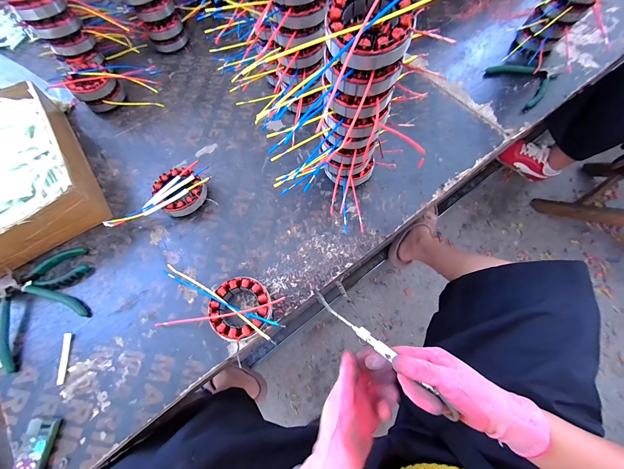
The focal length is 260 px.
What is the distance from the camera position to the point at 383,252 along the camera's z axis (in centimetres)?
84.1

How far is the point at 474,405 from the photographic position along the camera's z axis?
0.262 meters

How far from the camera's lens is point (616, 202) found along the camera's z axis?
1027 millimetres

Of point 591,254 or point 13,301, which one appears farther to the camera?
point 591,254

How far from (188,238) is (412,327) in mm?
780

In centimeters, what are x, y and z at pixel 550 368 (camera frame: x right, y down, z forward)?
(32.8, 18.3, 36.4)

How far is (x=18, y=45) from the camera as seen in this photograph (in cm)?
68.0

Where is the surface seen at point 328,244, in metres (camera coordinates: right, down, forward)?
(0.028, 0.017, 0.440)

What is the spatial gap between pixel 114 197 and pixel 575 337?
0.790 meters

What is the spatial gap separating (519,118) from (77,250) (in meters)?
0.846

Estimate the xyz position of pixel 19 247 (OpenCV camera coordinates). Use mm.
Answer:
(-448, 20, 407)

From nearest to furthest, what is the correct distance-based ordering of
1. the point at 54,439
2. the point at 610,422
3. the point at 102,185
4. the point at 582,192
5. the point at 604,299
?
the point at 54,439, the point at 102,185, the point at 610,422, the point at 604,299, the point at 582,192

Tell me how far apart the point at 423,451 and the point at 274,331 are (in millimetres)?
489

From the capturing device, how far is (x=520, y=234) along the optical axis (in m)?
0.991

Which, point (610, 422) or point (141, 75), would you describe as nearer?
point (141, 75)

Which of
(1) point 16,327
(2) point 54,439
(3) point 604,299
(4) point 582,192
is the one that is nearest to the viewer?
(2) point 54,439

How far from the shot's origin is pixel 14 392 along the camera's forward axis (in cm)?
36.3

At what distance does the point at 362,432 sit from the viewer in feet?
1.026

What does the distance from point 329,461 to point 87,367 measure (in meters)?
0.353

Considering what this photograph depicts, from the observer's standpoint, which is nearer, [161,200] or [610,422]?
[161,200]

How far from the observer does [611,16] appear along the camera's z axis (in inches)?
24.45

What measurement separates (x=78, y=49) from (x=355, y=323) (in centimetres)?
99.8

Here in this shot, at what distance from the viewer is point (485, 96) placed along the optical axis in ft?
1.822
